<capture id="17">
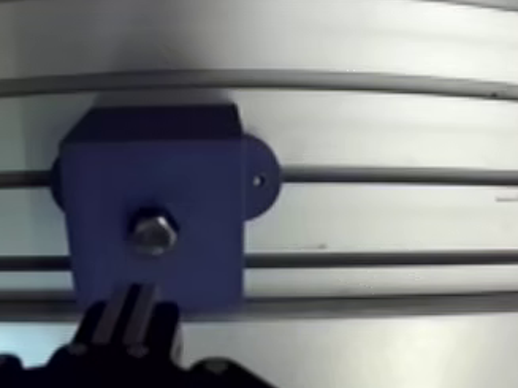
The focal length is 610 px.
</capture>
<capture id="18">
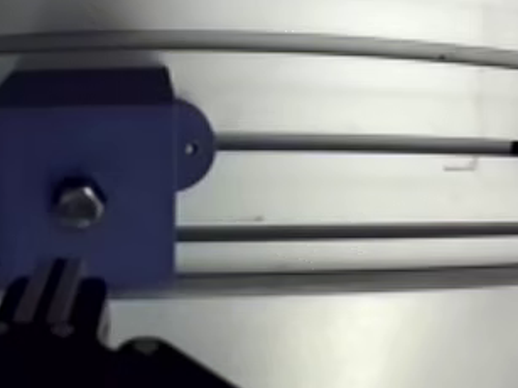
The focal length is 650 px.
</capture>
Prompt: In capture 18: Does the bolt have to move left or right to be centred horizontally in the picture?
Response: Right

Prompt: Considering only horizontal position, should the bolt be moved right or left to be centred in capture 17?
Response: Right

